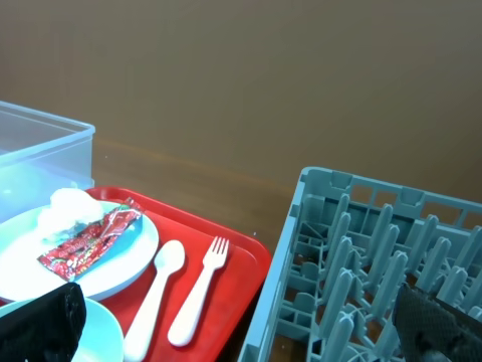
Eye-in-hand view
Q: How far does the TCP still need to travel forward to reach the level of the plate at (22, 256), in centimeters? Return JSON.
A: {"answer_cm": 21.9}
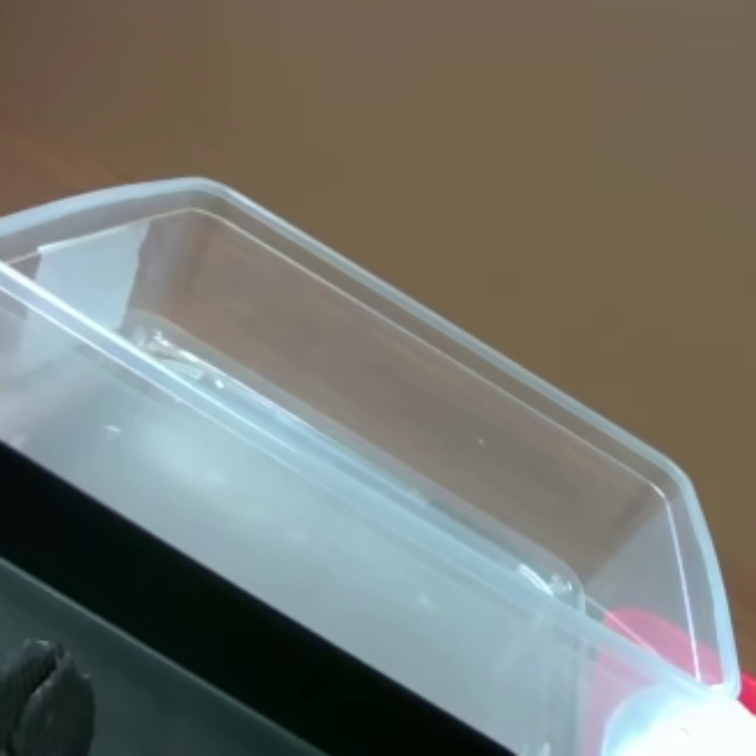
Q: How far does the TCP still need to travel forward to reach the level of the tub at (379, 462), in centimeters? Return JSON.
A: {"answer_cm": 31.6}
